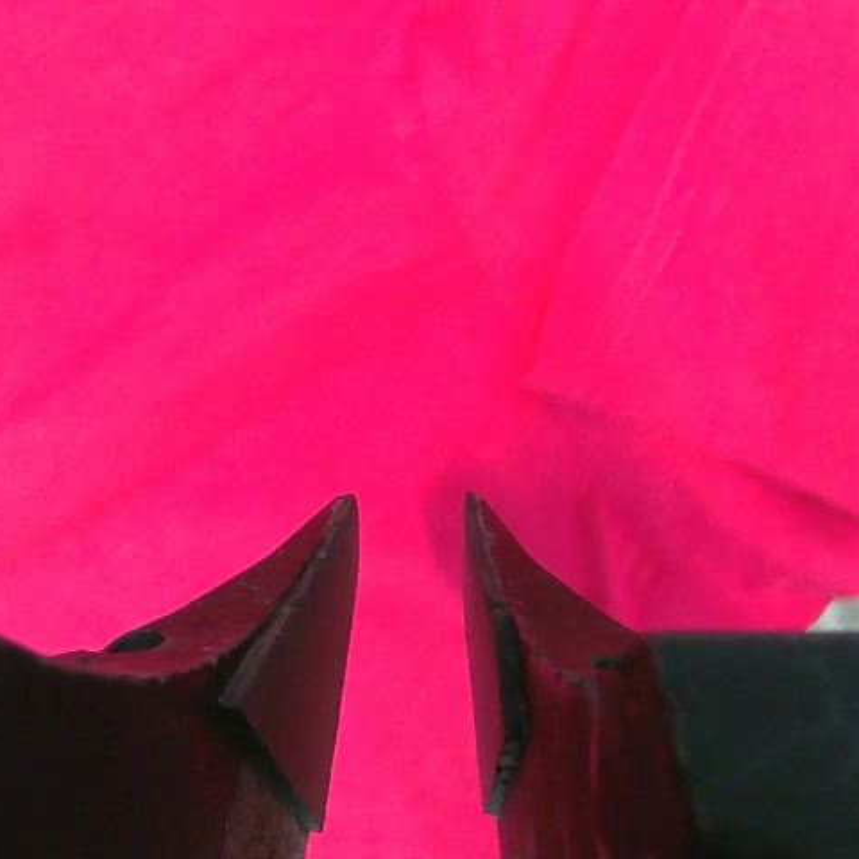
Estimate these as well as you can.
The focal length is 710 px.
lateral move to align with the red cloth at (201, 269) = Left: 4.9cm
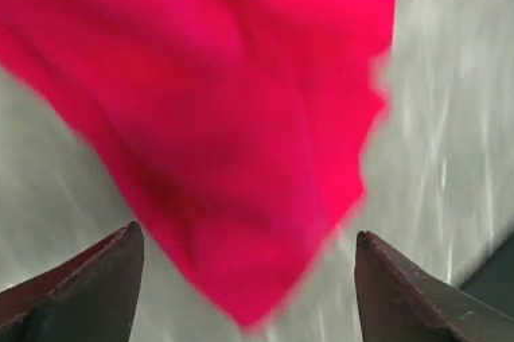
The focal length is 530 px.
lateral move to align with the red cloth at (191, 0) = Left: 2.5cm
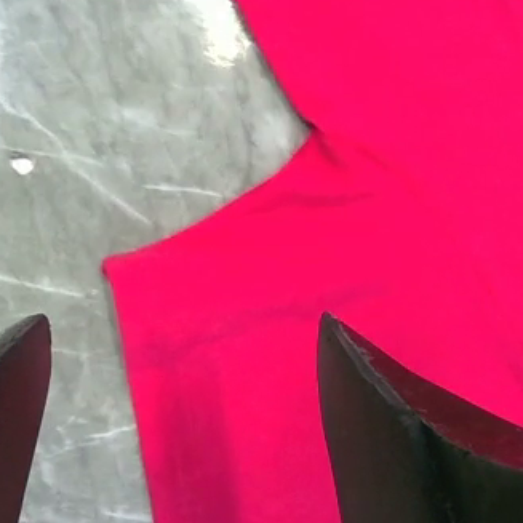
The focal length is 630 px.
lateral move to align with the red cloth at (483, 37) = Right: 11.9cm
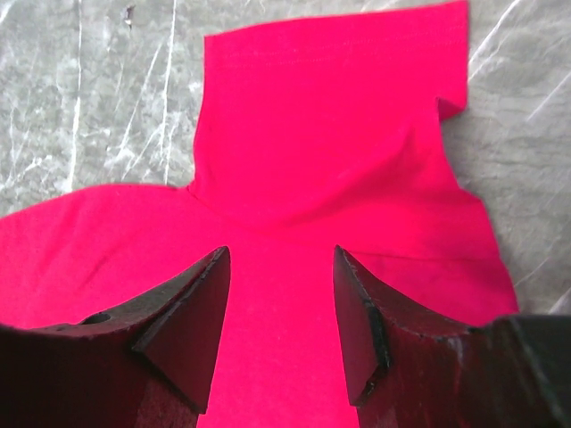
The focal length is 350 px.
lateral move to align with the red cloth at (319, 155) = Right: 2.2cm
